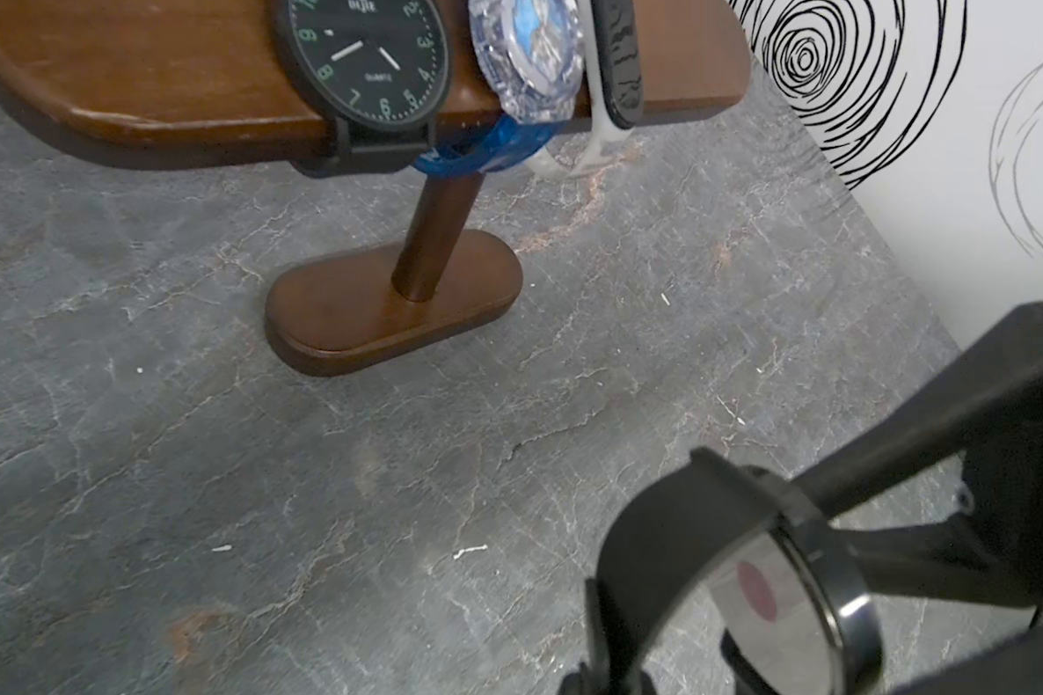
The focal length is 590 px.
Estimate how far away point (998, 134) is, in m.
0.567
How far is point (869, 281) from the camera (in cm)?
55.2
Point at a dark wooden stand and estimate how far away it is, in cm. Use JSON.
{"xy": [365, 304], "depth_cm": 26.3}
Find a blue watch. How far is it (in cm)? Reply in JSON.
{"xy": [523, 8], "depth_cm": 15.7}
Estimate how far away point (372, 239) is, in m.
0.299
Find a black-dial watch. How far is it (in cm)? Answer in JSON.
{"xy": [353, 11], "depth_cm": 13.4}
